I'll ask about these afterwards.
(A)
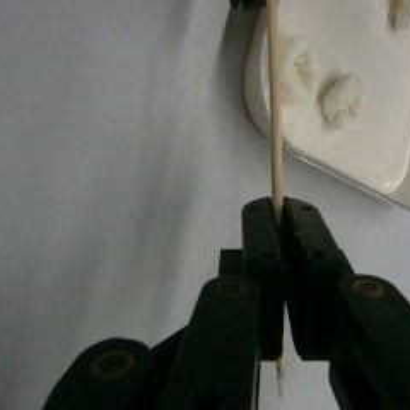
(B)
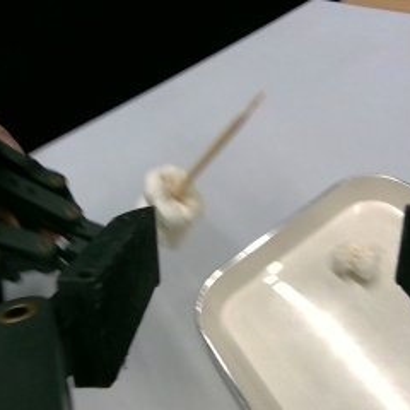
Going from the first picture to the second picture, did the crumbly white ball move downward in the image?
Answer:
yes
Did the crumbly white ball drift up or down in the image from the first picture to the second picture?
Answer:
down
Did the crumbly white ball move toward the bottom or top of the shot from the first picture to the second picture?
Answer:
bottom
